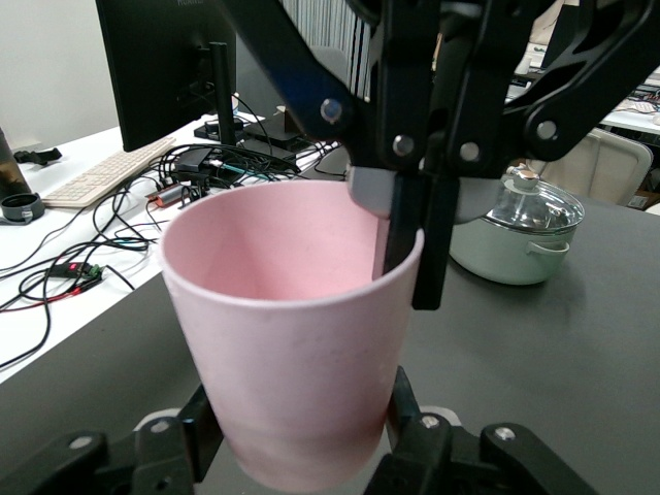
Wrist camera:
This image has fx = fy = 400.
Input: Find the distance between the pink cup at pixel <293, 335> and the camera.
Output: 8.2 cm
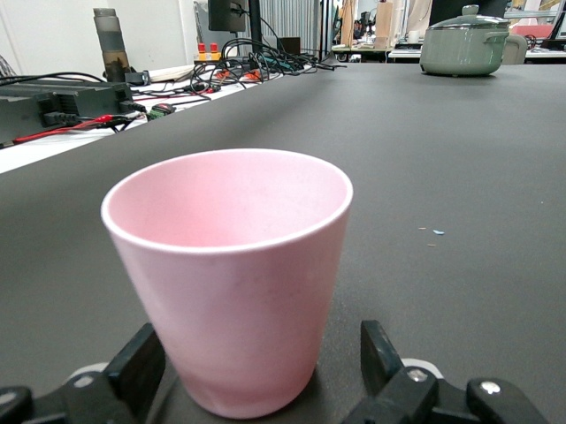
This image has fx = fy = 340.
Input: Find the distance between point <517, 306> and the camera.
Output: 17.3 cm
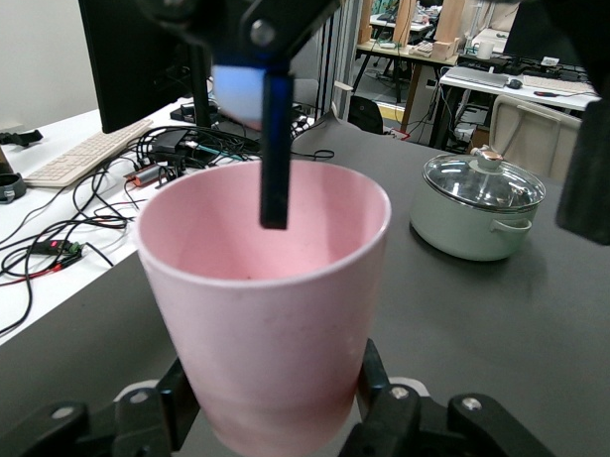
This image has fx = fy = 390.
Input: Find the distance between point <599, 194> and the camera.
Output: 10.6 cm
